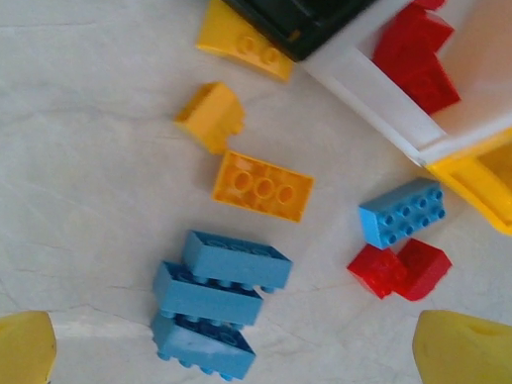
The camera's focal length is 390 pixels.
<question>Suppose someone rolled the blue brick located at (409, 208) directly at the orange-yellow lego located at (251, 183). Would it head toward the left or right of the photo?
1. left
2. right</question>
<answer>1</answer>
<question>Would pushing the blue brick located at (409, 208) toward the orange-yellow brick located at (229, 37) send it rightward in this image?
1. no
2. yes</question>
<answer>1</answer>
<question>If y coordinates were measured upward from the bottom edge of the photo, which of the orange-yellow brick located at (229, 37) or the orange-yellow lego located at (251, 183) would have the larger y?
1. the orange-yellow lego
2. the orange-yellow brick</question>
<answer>2</answer>
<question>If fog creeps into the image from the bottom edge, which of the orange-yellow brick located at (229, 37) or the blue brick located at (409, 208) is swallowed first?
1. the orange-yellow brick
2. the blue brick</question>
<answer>2</answer>
